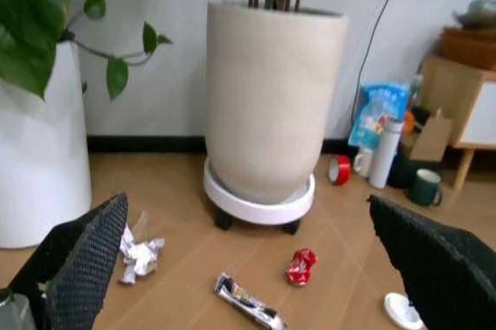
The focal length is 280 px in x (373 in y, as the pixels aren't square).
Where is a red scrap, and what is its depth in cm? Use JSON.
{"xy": [300, 265], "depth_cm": 78.8}
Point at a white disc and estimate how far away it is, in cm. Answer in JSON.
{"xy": [400, 310], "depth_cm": 74.4}
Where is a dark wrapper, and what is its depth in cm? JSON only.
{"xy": [249, 306], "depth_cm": 69.1}
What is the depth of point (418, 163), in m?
1.182
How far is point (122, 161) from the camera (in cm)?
121.9
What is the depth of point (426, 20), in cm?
123.8
